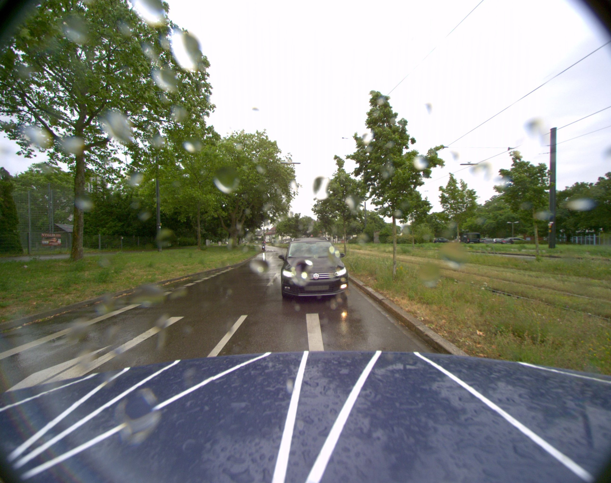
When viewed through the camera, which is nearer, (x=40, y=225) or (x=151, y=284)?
(x=151, y=284)

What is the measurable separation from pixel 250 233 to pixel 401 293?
40599 mm

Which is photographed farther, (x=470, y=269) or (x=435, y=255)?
(x=435, y=255)

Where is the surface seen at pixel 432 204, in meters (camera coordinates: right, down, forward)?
(13.04, -4.06, 22.23)

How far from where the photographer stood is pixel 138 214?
23.2 metres

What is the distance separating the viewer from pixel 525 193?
1145 cm

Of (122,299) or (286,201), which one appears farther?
(286,201)

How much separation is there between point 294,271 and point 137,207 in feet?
81.4

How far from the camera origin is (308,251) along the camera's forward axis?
829 cm

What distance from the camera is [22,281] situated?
6.76 meters

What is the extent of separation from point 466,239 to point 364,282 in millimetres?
43703

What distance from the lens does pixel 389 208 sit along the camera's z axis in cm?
699

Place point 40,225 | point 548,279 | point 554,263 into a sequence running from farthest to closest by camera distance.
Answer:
point 40,225 > point 554,263 > point 548,279

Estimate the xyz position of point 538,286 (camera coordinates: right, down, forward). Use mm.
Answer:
(7262, 1334, 6716)

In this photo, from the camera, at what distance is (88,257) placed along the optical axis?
32.6 feet

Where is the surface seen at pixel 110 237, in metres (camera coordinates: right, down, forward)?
(-18.63, -0.60, 20.39)

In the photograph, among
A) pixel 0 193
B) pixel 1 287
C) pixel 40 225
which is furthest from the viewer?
pixel 40 225

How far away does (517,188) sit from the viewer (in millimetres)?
11569

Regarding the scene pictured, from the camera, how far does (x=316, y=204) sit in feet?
70.7

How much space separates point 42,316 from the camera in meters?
4.91

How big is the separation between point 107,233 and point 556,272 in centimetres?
3133

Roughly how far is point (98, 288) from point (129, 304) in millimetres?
1942

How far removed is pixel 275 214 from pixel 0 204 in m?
25.9
